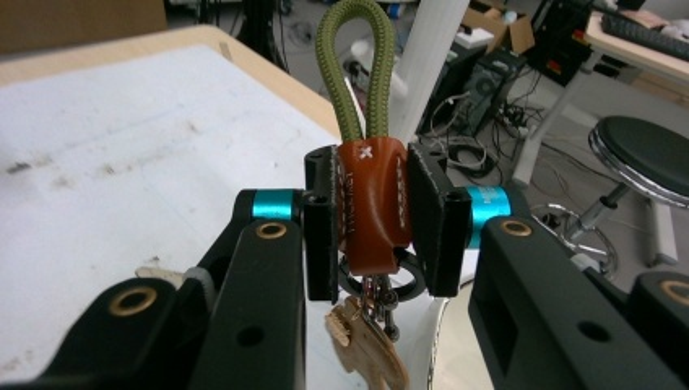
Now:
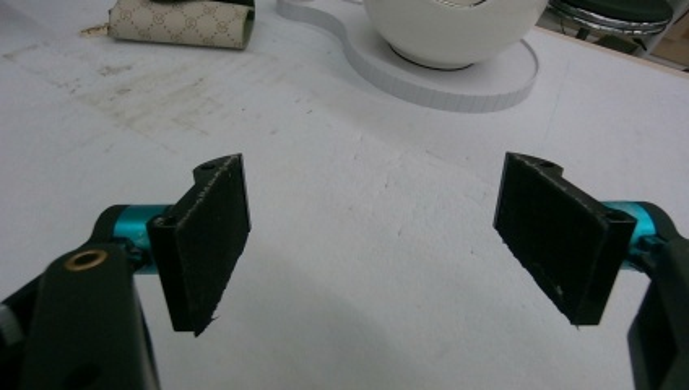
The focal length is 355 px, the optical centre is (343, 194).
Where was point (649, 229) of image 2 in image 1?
on the gripper
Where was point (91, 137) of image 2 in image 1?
out of view
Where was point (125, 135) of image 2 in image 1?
out of view
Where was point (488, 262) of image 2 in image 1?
out of view
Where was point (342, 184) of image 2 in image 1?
out of view
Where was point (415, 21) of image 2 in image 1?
out of view
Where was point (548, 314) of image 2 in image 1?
out of view
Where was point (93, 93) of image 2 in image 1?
out of view
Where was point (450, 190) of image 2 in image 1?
out of view
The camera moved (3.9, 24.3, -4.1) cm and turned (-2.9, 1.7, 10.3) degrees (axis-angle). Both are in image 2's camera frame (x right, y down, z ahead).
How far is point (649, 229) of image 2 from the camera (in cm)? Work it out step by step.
In image 1: it moves with the camera, so can't triangulate
Depth by eye: about 7.8 cm
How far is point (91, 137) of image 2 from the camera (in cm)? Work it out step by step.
In image 1: out of view, so can't triangulate
Depth by eye: about 20.7 cm
